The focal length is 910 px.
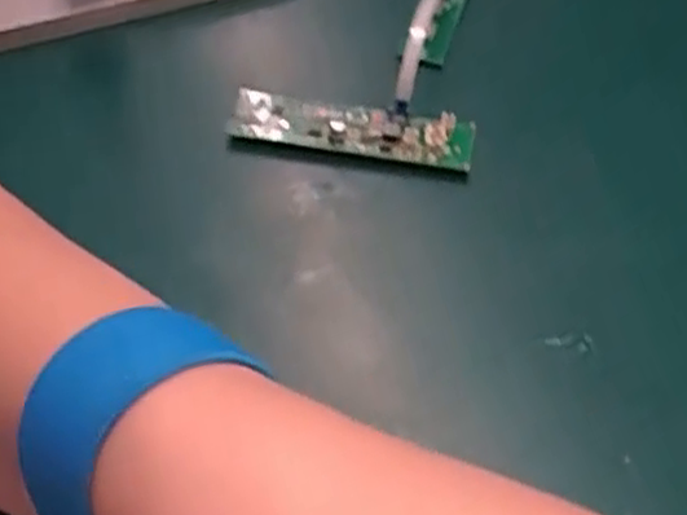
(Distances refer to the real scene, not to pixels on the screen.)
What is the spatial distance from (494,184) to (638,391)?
0.271 ft

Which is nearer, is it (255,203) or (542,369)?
(542,369)

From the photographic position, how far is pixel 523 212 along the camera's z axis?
0.308 metres

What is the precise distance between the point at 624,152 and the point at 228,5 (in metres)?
0.170

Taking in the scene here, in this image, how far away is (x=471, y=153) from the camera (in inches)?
12.07

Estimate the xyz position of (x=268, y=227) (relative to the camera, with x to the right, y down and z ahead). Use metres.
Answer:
(-0.025, -0.010, 0.298)

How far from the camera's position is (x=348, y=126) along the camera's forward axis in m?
0.304

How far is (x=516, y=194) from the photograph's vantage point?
1.025 ft

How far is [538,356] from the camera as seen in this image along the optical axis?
0.277 m

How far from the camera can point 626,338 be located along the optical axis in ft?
0.945

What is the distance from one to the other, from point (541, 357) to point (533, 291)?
2.3 cm

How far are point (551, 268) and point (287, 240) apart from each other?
0.087 meters

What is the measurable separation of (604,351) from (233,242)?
0.407ft

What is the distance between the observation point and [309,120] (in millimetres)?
310

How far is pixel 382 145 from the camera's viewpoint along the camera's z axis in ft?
0.997

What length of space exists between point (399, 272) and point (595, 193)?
9.6cm

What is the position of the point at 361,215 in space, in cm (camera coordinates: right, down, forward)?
(0.6, -1.4, 29.5)

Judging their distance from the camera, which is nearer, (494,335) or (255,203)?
(494,335)

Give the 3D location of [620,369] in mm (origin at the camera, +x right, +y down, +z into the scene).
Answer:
(86, 35, 282)

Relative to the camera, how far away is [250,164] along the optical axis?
1.044ft
